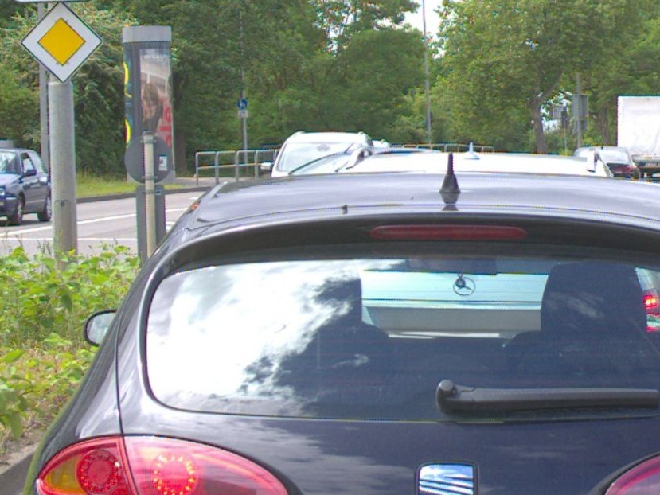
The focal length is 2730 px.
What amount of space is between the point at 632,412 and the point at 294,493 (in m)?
0.71

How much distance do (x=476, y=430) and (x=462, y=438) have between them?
207 mm

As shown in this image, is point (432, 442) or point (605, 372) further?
point (605, 372)

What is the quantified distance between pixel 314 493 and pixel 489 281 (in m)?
0.59

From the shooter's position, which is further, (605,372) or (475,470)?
(605,372)

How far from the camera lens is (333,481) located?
481 cm

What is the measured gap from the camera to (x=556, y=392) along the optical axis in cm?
563

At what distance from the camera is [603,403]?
5.44 m

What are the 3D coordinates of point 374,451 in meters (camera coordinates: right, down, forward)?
(0.08, 0.36, 4.85)

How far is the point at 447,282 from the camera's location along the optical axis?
17.0ft

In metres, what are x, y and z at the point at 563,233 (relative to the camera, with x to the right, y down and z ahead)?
(0.46, -0.03, 5.37)

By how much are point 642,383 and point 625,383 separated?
66mm

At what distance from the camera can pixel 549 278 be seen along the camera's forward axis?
16.7ft

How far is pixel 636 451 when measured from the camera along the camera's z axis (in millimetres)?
4927

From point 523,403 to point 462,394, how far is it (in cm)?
13

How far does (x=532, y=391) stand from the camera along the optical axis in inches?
218

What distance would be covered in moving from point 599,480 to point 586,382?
0.59 metres

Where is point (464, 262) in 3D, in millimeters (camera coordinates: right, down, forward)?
(258, 28, 5221)

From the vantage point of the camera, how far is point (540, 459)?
4.86 m

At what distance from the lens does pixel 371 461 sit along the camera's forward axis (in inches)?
191

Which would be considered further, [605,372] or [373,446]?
[605,372]
